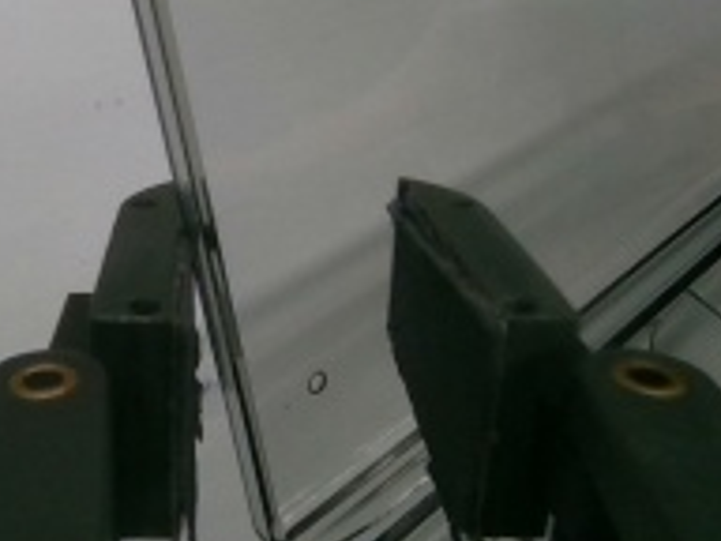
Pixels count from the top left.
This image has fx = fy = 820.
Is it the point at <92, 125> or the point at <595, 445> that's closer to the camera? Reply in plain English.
That's the point at <595, 445>.
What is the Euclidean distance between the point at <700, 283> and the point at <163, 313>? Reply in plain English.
Approximately 7.5 in.
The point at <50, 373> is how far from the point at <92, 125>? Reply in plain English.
~5.7 in
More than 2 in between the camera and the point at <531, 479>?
yes
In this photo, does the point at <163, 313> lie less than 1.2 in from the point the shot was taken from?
no
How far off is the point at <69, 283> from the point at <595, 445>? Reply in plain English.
5.1 in or so.
